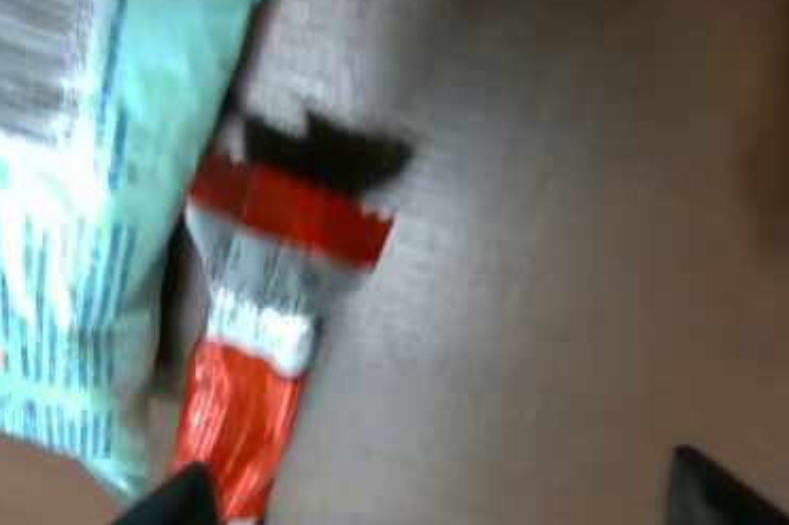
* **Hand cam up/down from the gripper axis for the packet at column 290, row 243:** Up.
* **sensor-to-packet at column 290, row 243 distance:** 11.0 cm.
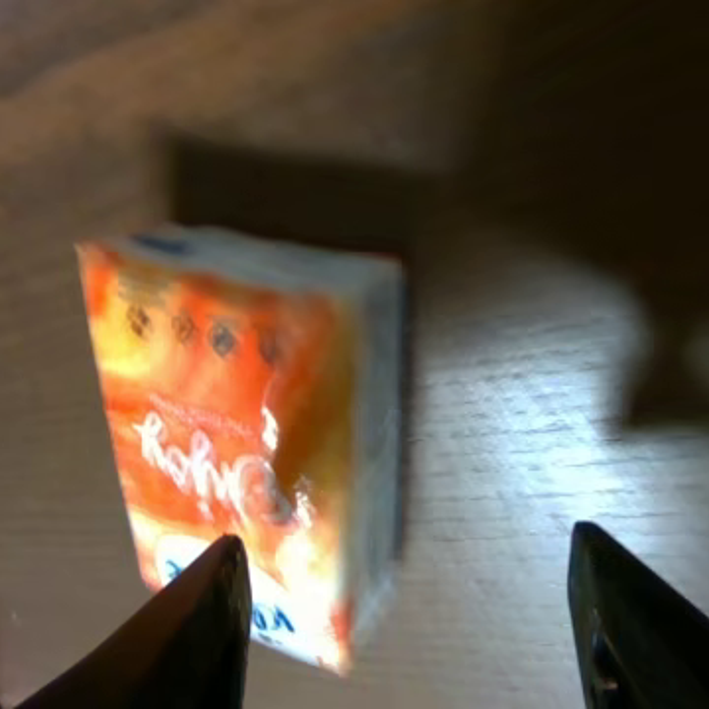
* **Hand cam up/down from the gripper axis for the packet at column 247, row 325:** Up.
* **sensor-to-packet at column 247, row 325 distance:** 9.6 cm.
